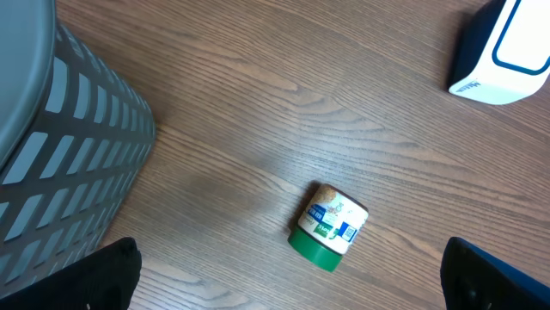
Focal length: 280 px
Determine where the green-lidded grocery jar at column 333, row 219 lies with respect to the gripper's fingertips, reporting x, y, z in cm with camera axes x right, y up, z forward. (6.4, -3.6, 21.4)
